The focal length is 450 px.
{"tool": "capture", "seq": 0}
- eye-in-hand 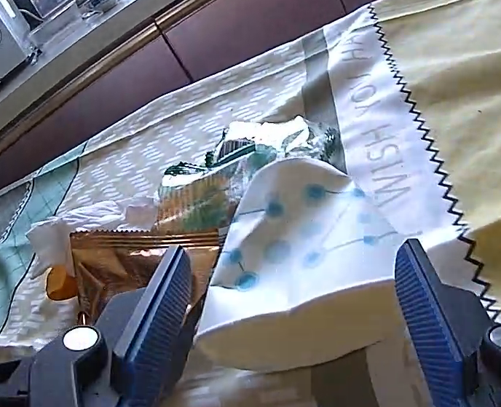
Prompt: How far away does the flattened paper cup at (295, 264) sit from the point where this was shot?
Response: 17.0 cm.

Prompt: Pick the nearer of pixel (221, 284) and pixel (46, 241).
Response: Pixel (221, 284).

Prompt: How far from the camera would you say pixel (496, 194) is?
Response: 18.8 cm.

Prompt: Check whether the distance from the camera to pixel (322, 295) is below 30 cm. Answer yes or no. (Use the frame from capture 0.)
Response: Yes.

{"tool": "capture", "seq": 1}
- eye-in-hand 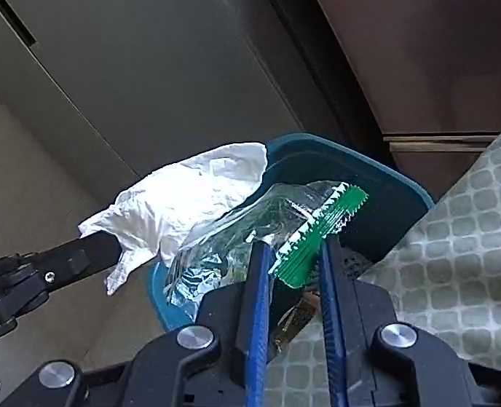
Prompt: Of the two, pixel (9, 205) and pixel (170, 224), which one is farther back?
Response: Pixel (9, 205).

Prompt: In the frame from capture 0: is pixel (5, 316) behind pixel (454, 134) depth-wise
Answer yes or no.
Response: Yes.

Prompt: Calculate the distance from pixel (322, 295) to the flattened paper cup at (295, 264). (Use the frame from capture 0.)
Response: 2.6 cm.

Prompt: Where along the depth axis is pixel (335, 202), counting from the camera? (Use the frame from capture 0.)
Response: 18.5 cm.

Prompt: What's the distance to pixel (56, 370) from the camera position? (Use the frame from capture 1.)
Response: 7.3 cm.

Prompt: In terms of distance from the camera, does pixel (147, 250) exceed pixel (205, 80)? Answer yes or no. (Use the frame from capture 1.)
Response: No.

